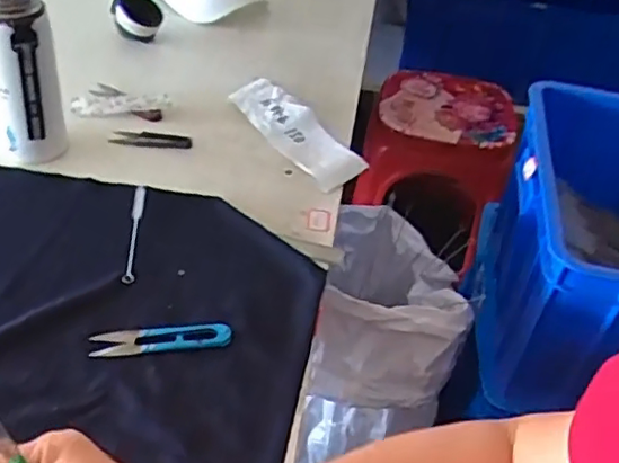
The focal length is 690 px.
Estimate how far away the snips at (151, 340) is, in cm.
63.6
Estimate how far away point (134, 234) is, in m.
0.760
